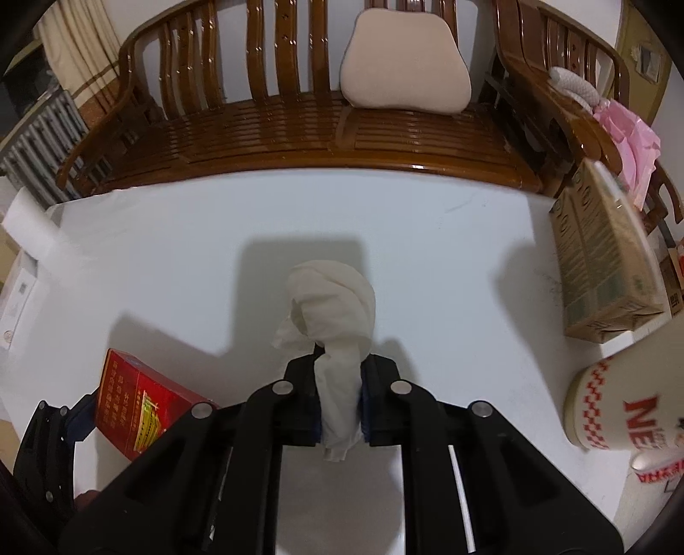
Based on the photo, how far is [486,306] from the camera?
0.164m

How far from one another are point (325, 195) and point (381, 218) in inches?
2.17

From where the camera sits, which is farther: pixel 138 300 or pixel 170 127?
pixel 170 127

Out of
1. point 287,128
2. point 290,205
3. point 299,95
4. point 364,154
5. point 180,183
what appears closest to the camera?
point 290,205

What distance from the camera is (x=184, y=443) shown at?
50mm

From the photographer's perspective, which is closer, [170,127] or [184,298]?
[184,298]

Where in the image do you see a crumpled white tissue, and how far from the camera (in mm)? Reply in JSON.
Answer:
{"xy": [331, 303], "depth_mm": 106}

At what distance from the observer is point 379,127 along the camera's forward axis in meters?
0.672

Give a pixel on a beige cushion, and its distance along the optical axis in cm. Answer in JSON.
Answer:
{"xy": [406, 77], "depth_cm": 61.2}

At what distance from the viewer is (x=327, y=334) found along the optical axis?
0.100 m

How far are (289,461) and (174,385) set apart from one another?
0.262ft

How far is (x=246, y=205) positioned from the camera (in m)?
0.225

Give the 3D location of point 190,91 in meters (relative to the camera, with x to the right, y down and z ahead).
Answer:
(-0.658, -0.791, 0.787)

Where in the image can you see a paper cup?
(620, 410)

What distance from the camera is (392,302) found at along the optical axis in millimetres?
171

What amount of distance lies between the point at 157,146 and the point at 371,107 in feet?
2.833

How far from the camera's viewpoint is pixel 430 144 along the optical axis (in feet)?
2.028

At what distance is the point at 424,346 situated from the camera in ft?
0.510

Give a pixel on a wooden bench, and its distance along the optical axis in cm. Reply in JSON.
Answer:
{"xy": [299, 132], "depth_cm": 68.3}

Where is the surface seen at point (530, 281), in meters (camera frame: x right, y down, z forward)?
(0.149, 0.006, 0.169)

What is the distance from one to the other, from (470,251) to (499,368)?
0.298ft

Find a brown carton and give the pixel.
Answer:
(603, 265)

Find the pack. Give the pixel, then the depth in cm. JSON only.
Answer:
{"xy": [137, 401], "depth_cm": 9.4}
